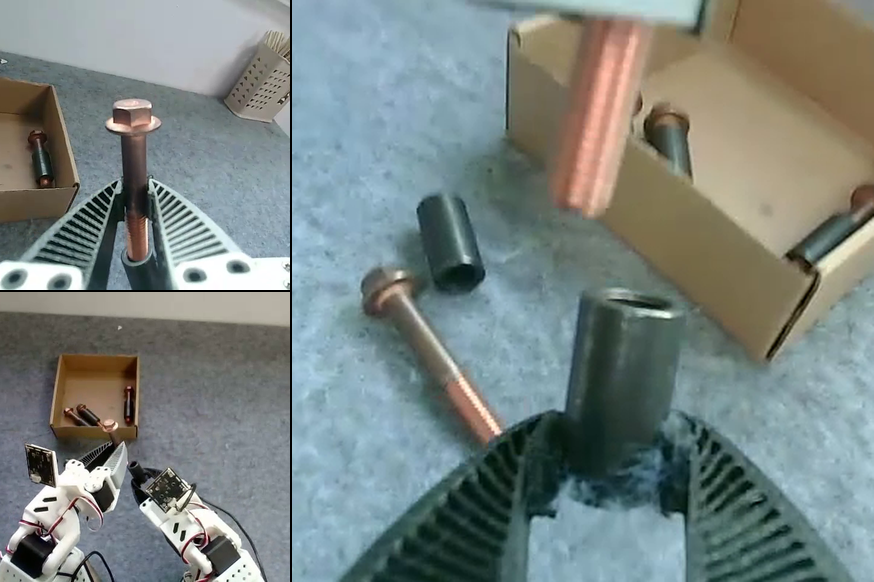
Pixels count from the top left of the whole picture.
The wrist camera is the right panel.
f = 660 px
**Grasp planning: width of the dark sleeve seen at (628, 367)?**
Around 1.7cm.

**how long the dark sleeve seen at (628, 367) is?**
Around 2.9cm.

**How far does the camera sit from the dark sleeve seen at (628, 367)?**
Around 10.1cm.

